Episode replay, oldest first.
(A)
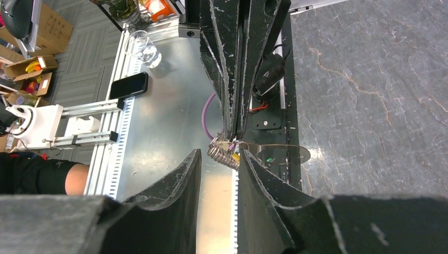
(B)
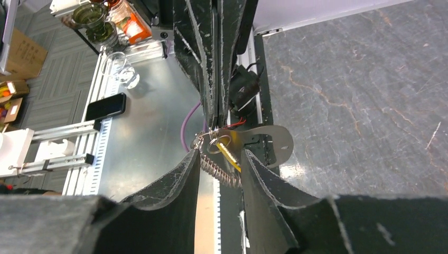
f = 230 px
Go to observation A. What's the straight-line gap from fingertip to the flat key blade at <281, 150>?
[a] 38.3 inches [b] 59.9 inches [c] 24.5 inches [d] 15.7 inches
[d] 15.7 inches
